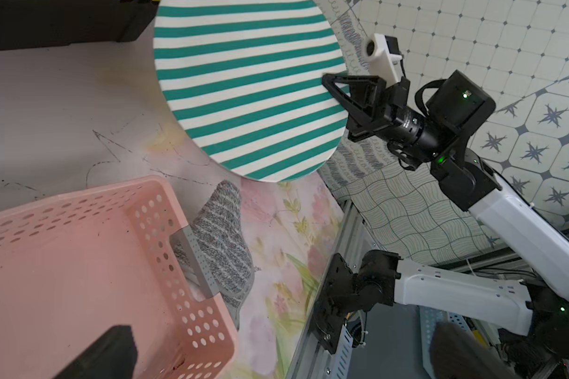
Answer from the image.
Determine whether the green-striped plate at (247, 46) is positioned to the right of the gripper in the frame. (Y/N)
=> N.
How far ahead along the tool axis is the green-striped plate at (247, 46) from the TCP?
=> Roughly 0.315 m ahead of the tips.
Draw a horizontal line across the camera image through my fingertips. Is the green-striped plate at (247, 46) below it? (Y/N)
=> N.
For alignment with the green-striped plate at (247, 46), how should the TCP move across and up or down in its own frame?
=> You'd move 0.041 m left and 0.039 m up.
